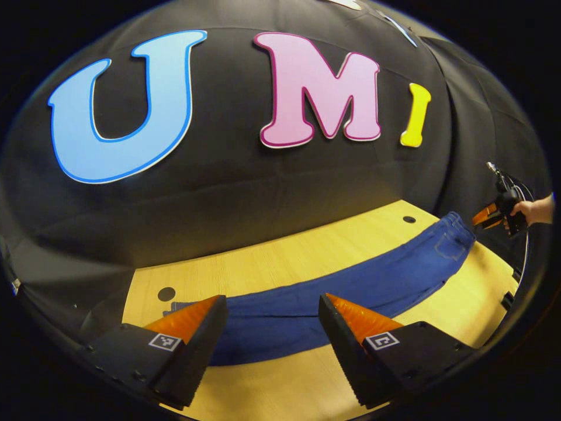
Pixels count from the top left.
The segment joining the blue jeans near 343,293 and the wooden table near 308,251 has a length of 6.8 inches.
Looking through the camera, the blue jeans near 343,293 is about 14.4 inches away.
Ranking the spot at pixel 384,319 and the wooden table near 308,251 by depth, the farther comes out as the wooden table near 308,251.
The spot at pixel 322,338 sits 10.7 inches from the camera.
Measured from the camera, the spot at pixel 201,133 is 10.8 inches away.
